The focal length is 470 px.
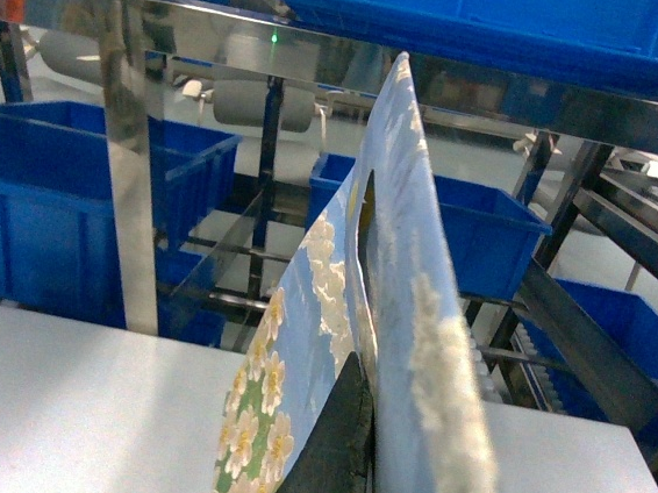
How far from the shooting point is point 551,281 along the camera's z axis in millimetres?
961

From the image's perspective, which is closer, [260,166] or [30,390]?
[30,390]

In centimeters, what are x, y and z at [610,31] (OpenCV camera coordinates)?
(21.0, -16.0, 34.9)

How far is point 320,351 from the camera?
0.417 ft

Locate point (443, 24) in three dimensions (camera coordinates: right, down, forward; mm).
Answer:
(82, -158, 334)

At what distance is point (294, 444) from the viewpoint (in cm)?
12.9

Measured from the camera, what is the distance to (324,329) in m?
0.128

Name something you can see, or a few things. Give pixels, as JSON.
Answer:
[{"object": "flower gift bag", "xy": [399, 321]}]

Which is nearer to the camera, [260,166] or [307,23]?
[307,23]

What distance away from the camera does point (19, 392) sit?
45.3 cm

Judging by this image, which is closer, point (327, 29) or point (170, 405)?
point (327, 29)

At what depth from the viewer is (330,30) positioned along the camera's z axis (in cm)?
35.6

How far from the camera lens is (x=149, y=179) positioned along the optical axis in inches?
17.13

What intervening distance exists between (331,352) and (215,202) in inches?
41.00

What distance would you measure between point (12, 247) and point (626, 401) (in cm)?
86.8

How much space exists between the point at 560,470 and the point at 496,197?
777 mm

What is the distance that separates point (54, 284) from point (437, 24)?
54.3cm

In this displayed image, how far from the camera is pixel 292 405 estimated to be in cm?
13.6
